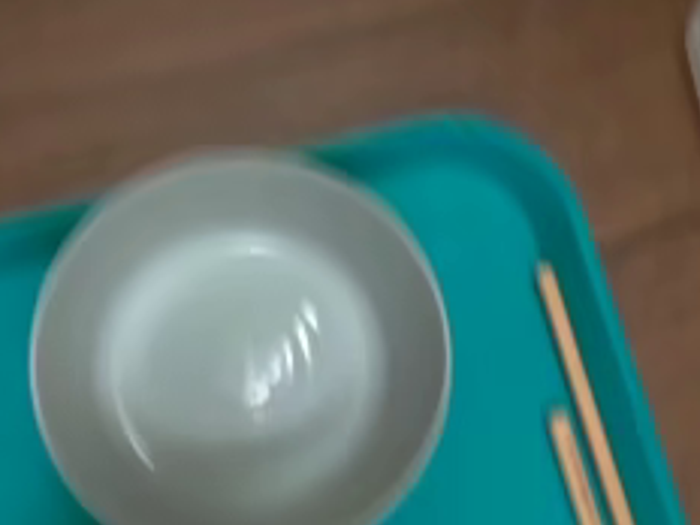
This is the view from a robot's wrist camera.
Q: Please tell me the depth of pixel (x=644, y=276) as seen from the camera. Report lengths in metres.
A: 0.36
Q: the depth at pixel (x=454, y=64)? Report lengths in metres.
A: 0.37
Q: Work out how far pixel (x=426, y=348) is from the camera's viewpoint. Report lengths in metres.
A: 0.30
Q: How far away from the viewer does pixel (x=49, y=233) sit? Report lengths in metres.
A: 0.33
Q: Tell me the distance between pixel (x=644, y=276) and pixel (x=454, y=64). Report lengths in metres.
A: 0.11
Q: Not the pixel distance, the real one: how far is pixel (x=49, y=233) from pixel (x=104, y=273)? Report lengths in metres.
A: 0.03
